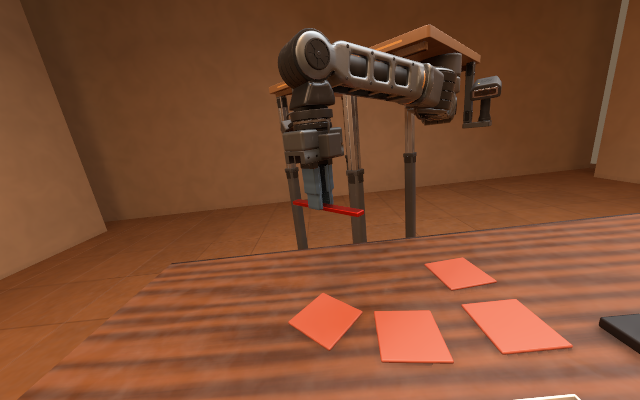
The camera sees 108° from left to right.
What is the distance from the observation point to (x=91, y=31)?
12.045 feet

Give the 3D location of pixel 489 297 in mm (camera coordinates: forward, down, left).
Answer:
(485, 201, -350)

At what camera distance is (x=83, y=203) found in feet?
11.73

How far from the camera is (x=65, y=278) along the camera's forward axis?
2451mm

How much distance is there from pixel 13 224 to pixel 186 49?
126.71 inches

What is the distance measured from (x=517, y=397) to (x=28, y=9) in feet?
21.48

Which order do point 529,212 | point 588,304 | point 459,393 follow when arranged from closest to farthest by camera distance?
point 459,393 < point 588,304 < point 529,212

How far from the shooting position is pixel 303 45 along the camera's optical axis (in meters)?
0.32

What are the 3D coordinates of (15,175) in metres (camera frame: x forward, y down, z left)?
(2.816, -0.293, 3.647)

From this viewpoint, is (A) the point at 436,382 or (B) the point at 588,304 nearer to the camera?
(A) the point at 436,382

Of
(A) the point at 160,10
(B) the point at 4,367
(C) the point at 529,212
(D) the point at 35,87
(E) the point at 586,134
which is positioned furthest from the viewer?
(E) the point at 586,134

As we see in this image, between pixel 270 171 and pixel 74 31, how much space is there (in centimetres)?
366.1

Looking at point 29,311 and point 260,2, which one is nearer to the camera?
point 29,311

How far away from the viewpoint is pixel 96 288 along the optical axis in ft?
7.19

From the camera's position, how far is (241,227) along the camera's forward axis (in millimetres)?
3350

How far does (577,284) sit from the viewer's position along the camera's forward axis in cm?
49.2

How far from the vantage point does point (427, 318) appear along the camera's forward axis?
44.3 cm

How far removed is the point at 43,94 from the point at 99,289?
3035 millimetres

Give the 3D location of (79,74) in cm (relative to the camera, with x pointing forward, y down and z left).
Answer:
(382.8, -204.4, 391.6)

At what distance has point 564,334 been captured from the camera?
388mm

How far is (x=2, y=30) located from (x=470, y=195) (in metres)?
6.49

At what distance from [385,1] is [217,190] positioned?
416.7 centimetres

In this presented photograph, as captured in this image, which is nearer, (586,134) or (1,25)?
(1,25)
